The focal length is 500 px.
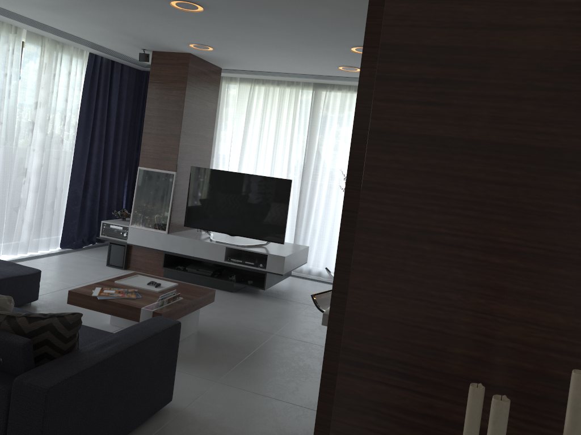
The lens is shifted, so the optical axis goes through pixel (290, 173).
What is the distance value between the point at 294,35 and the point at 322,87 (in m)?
2.41

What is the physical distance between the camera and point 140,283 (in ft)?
13.4

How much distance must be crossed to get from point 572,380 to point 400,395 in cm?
32

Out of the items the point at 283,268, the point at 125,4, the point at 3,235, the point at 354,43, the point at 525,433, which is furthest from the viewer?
the point at 3,235

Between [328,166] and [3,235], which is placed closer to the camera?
[3,235]

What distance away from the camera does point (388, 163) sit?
71 centimetres

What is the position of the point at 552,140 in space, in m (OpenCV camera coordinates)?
(0.34, -0.04, 0.64)

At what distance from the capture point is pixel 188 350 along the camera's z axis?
3.70m

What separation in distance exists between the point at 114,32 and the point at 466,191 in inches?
197

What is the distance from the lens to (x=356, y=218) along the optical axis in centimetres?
243

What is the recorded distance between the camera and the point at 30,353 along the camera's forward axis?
210 cm

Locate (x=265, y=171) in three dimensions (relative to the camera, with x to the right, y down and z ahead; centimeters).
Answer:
(-34, -2, 693)

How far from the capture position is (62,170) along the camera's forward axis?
20.7 feet

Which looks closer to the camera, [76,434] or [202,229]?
[76,434]

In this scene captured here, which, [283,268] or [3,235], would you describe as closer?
[283,268]

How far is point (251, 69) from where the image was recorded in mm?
6222

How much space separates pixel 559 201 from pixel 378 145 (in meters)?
0.24

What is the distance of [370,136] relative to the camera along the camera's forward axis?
2.35ft

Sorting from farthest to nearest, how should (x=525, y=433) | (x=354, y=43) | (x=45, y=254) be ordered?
(x=45, y=254) → (x=354, y=43) → (x=525, y=433)

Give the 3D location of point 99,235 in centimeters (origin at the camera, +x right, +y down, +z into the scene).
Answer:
(-269, 88, 704)

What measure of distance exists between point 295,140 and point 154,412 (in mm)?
4520

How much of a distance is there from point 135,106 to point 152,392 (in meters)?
5.50

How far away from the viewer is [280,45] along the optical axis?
4701 millimetres
